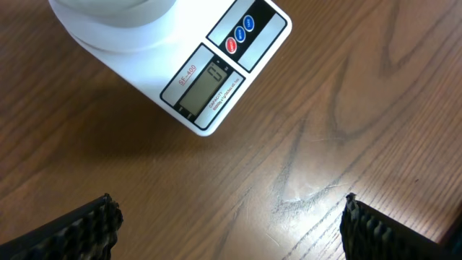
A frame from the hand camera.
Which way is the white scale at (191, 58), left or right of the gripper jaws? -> Left.
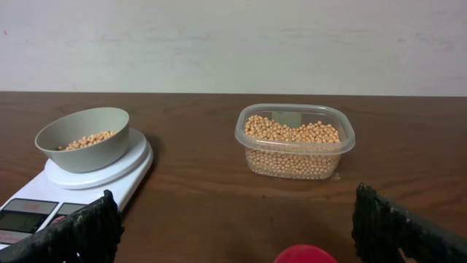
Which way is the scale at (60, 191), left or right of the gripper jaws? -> Left.
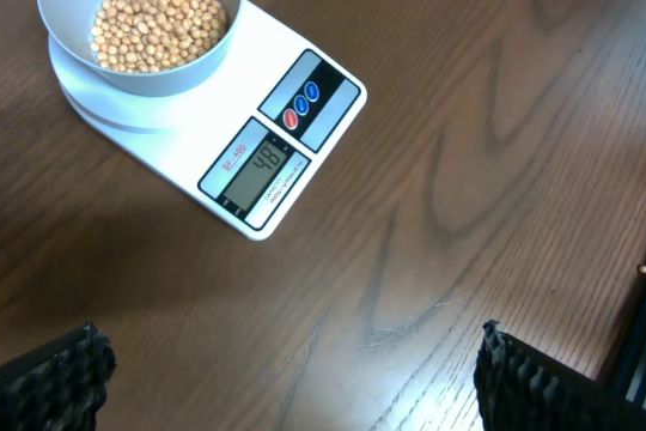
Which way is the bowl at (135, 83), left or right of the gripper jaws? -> Left.
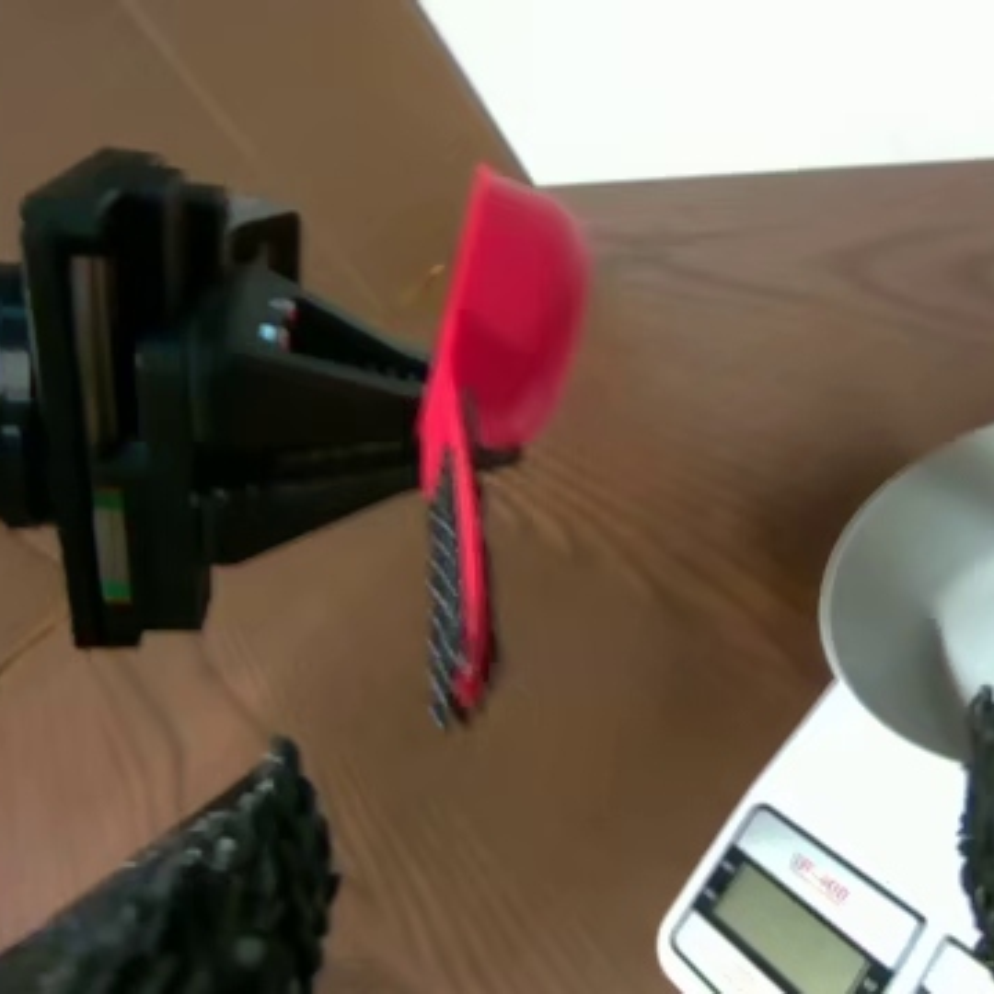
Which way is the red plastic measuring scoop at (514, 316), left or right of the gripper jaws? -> Left.
